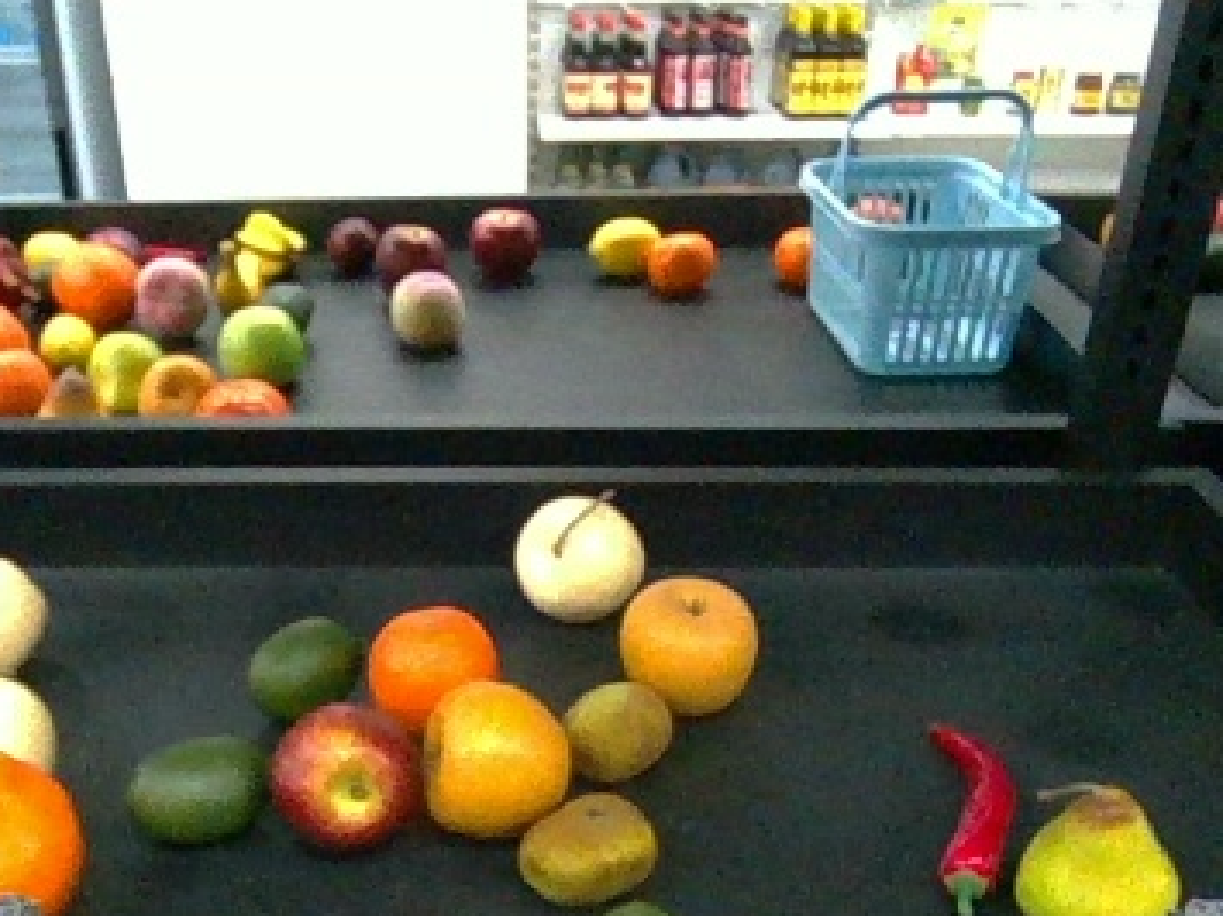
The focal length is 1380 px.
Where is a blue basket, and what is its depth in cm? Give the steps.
Pixel: (921, 284)
Endpoints: (813, 239), (1058, 228)
Size in pixels = √((1058 − 813)² + (239 − 228)²) = 245 px
Real size ≈ 24.5 cm
Depth = focal length × real size ÷ size in pixels = 1380 × 24.5 ÷ 245 = 138.0 cm
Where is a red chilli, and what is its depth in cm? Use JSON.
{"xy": [969, 869], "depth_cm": 69.9}
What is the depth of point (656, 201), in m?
1.763
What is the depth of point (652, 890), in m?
0.716
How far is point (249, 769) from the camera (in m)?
0.753
